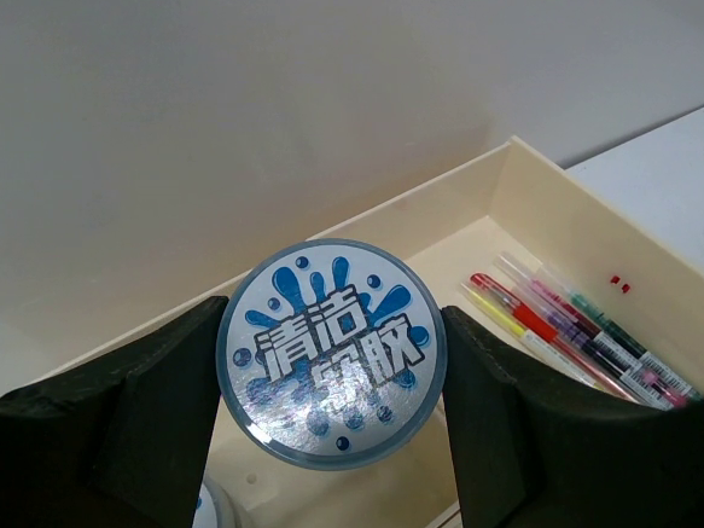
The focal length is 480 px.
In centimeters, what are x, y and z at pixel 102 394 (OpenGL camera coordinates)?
(-4.0, -2.1, -7.5)

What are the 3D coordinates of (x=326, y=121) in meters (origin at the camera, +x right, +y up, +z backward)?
(-0.013, 0.071, -0.235)

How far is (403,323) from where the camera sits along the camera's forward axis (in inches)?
4.86

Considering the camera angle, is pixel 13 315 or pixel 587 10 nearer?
pixel 13 315

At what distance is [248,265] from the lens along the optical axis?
0.288m

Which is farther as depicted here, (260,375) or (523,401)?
(260,375)

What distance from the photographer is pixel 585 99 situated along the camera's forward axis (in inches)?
13.67

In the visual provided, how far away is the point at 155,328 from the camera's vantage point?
0.233 meters

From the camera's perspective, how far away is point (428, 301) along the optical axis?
0.127 metres

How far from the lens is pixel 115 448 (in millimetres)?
77

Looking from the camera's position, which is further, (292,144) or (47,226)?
(292,144)

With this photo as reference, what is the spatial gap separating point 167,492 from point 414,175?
0.813 ft

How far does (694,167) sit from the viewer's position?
416 mm

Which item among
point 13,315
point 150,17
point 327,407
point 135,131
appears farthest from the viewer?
point 13,315

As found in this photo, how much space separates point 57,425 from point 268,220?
211mm

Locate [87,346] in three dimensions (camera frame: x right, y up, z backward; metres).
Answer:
(-0.150, -0.046, -0.267)

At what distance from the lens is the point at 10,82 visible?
0.502ft

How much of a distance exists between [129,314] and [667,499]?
271mm

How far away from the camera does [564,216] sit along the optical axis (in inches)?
12.14

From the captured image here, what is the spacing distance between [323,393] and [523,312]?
8.99 inches

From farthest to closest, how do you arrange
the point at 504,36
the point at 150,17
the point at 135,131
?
the point at 504,36 → the point at 135,131 → the point at 150,17

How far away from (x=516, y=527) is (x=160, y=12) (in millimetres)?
179

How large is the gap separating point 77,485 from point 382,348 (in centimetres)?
7.2
